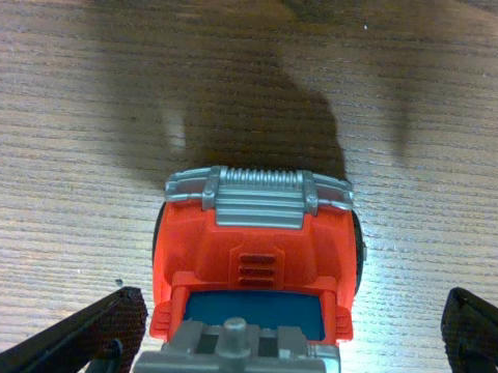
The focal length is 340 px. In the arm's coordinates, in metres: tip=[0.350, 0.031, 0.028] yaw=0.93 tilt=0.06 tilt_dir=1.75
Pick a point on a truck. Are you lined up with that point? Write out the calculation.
Truck: pixel (254, 263)
Going straight down, the gripper lands at: (284, 306)
Error right in the image ≈ -0.008 m
Error up in the image ≈ 0.015 m
Image right, in the arm's axes = (cos(yaw), sin(yaw)) = (cos(0.93), sin(0.93)) = (0.598, 0.802)
Image up, in the arm's axes = (-sin(yaw), cos(yaw)) = (-0.802, 0.598)
Move = error right · image right + error up · image up = -0.008 · (0.598, 0.802) + 0.015 · (-0.802, 0.598) = (-0.017, 0.003) m
Goal = tip + move = (0.350, 0.031) + (-0.017, 0.003) = (0.333, 0.034) m
Length of the move = √((-0.017)² + 0.003²) = 0.017 m
Lined up (within 0.02 m)? 0.017 < 0.02, so yes
